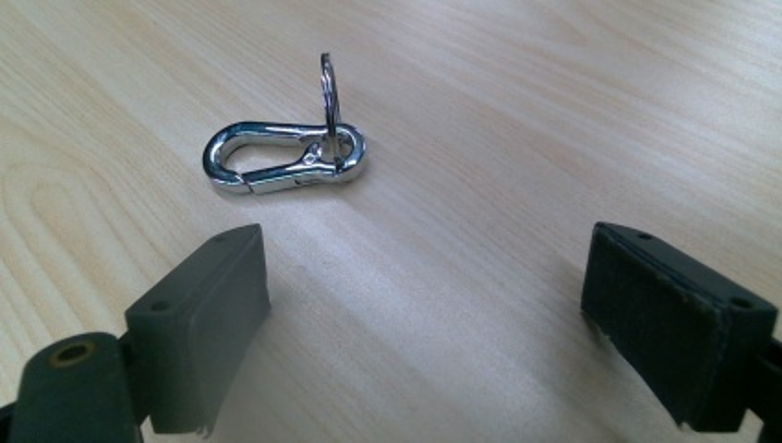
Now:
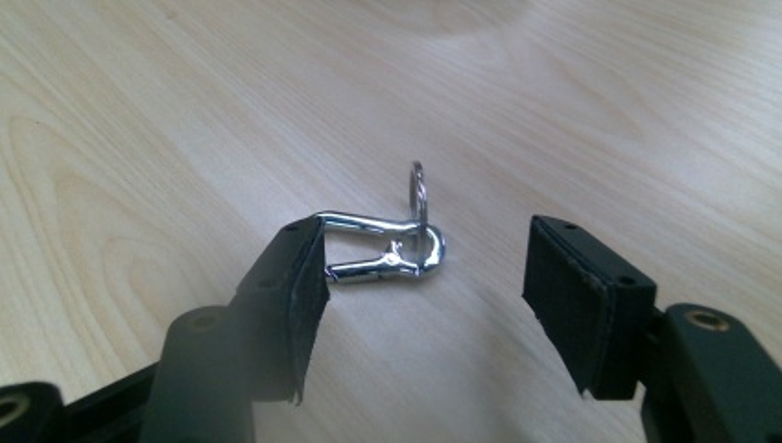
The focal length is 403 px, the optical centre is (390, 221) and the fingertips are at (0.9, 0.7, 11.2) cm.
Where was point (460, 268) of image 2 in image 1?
[385, 172]
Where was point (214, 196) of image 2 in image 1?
[129, 119]
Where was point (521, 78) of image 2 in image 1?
out of view
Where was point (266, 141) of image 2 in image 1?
[187, 64]
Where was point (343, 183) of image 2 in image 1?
[267, 99]
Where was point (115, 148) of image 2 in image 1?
[22, 78]
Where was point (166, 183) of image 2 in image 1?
[78, 109]
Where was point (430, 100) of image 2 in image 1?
[361, 16]
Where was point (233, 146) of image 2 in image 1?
[151, 71]
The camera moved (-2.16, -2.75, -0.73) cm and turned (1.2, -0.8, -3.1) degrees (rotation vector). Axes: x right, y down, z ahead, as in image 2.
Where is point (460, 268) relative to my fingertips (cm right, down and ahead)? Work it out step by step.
In image 1: (385, 172)
Lens distortion: small
Without the rotation = (385, 172) rotated by (-1.2, 0.8, 3.1) degrees = (393, 180)
Parallax in y = 180 − 268 = -88 px
Pixels from centre = 180 − 221 = -41 px
Depth = (focal length × move down − pixels from centre × move ahead) ÷ parallax = (403 × (-2.75) − (-41) × (-0.73)) ÷ (-88) = (-1108.25 − 29.93) ÷ (-88) = -1138.18 ÷ (-88) = 12.9 cm
Right of the camera = (x − centre x) × depth ÷ focal length = (460 − 390) × 12.9 ÷ 403 = 2.2 cm
Down from the camera = (y − centre y) × depth ÷ focal length = (268 − 221) × 12.9 ÷ 403 = 1.5 cm
Offset = (right, down, depth) − fingertips = (2.2, 1.5, 12.9) − (0.9, 0.7, 11.2) = (1.3, 0.8, 1.7) cm
Between the fingers? maybe
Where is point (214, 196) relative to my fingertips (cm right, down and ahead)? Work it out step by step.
In image 1: (129, 119)
Lens distortion: small
Without the rotation = (129, 119) rotated by (-1.2, 0.8, 3.1) degrees = (144, 115)
Parallax in y = 115 − 196 = -81 px
Pixels from centre = 115 − 221 = -106 px
Depth = (focal length × move down − pixels from centre × move ahead) ÷ parallax = (403 × (-2.75) − (-106) × (-0.73)) ÷ (-81) = (-1108.25 − 77.38) ÷ (-81) = -1185.63 ÷ (-81) = 14.6 cm
Right of the camera = (x − centre x) × depth ÷ focal length = (214 − 390) × 14.6 ÷ 403 = -6.4 cm
Down from the camera = (y − centre y) × depth ÷ focal length = (196 − 221) × 14.6 ÷ 403 = -0.9 cm
Offset = (right, down, depth) − fingertips = (-6.4, -0.9, 14.6) − (0.9, 0.7, 11.2) = (-7.3, -1.6, 3.4) cm
Between the fingers? no
